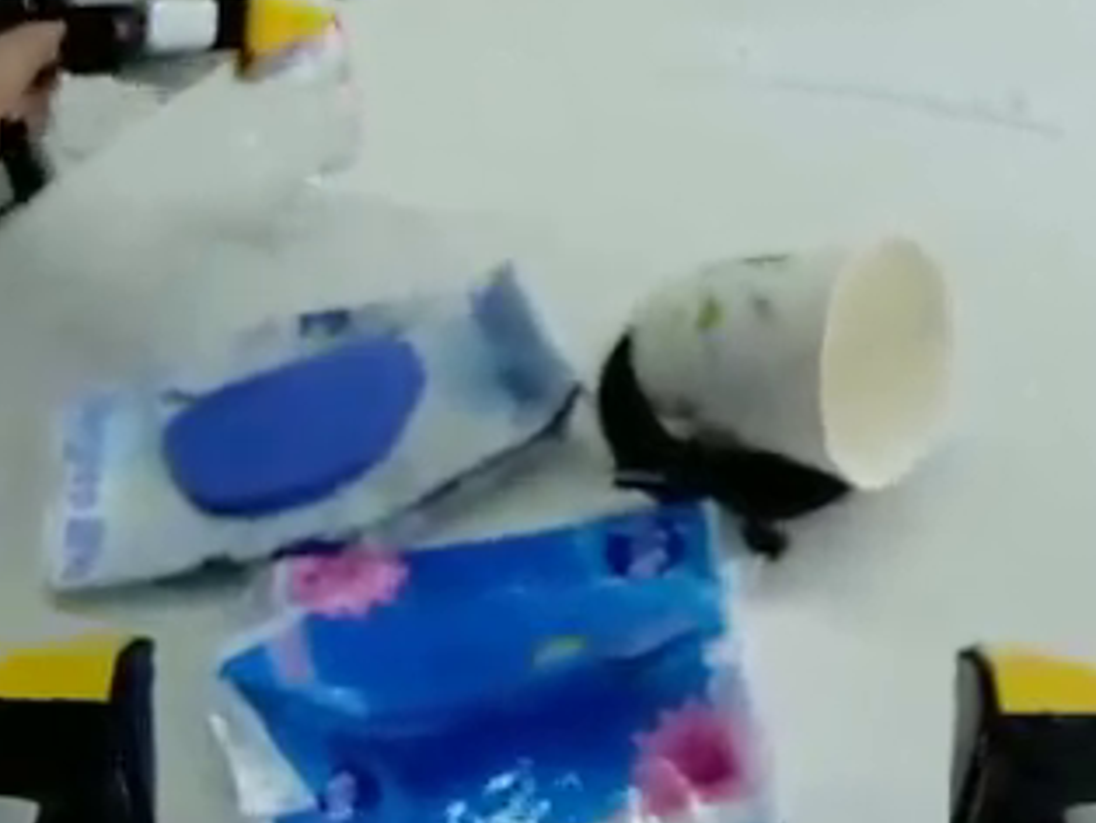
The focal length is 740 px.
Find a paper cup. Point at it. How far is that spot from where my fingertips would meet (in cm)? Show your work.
Where the fingertips would meet: at (599, 628), depth ~ 12.8 cm
Paper cup: at (801, 367), depth ~ 17.2 cm
Ahead = object depth - fingertip depth = 17.2 - 12.8 = 4.4 cm
Right of the fingertips ~ 5.2 cm
Down from the fingertips ~ -4.5 cm
Total distance = sqrt(ahead**2 + right**2 + down**2) = sqrt(4.4**2 + 5.2**2 + (-4.5)**2) = 8.2 cm
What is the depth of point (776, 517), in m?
0.212
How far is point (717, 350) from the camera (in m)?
0.198
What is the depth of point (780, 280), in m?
0.187
